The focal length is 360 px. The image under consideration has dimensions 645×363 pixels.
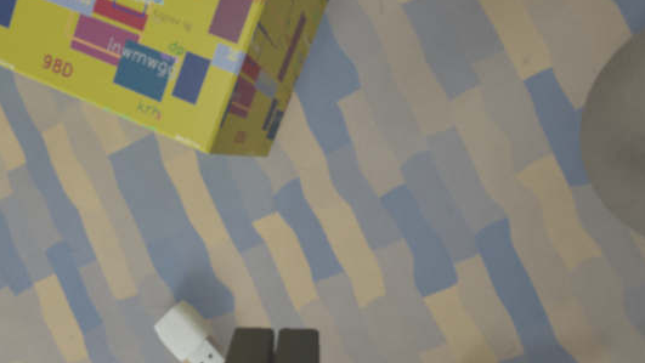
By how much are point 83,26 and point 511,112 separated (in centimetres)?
13.6

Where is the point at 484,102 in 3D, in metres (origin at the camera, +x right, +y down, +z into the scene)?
(0.058, -0.028, 0.135)

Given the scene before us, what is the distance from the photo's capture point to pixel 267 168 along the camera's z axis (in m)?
0.144

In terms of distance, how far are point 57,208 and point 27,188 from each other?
0.057ft

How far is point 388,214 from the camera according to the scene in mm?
140

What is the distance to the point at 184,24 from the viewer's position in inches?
3.35

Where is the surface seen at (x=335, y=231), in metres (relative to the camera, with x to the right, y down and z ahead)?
(0.005, 0.020, 0.143)

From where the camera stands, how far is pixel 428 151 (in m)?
0.138

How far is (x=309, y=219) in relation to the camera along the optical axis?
14.4 centimetres

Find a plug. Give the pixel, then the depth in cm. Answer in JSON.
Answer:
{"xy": [191, 338], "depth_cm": 14.1}

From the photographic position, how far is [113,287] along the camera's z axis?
6.06 inches

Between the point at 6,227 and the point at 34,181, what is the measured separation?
1.05 inches

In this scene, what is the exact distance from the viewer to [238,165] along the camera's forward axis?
5.72 inches

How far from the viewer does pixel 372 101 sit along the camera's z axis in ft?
0.455

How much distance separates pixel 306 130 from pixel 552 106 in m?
0.087
